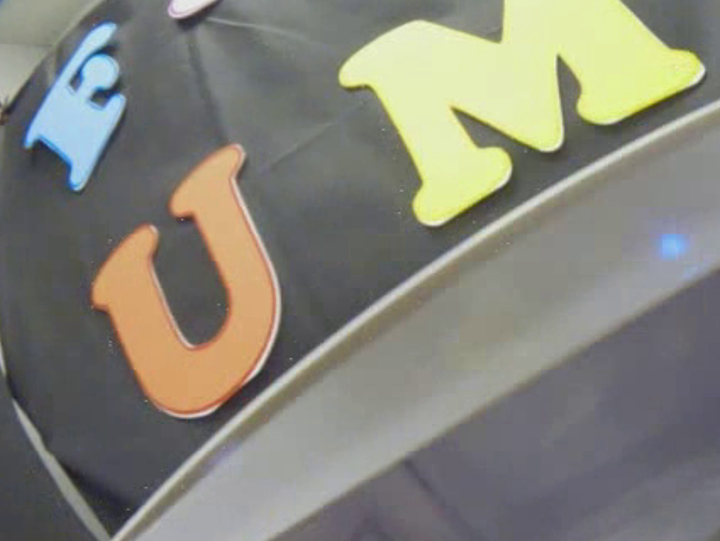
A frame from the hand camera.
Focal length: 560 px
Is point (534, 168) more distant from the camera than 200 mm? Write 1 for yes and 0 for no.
1
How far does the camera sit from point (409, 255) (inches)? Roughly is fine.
22 in
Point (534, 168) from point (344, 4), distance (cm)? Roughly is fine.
41 cm
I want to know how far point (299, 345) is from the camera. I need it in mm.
552 mm
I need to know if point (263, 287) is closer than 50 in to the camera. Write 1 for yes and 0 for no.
1
